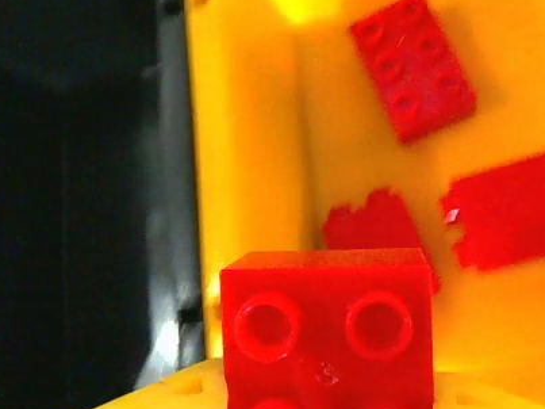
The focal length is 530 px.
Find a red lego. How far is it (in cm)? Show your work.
Pixel: (327, 329)
Edge pixels: (227, 386), (432, 380)
Size in pixels = sqrt((432 - 227)^2 + (386 - 380)^2) = 205 px
Actual size: about 2.6 cm
Depth = focal length * actual size / size in pixels = 530 * 2.6 / 205 = 6.7 cm
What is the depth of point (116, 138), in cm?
24.6
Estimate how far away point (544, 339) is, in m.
0.185
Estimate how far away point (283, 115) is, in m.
0.197
